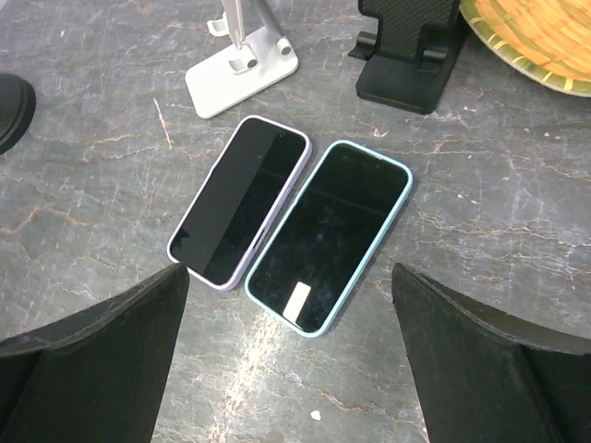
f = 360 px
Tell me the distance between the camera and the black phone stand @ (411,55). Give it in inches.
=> approx. 10.4 inches
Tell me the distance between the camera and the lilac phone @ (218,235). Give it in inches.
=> approx. 12.0 inches
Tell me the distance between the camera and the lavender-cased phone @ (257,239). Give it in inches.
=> approx. 11.5 inches
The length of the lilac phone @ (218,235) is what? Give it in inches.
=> approx. 5.9 inches
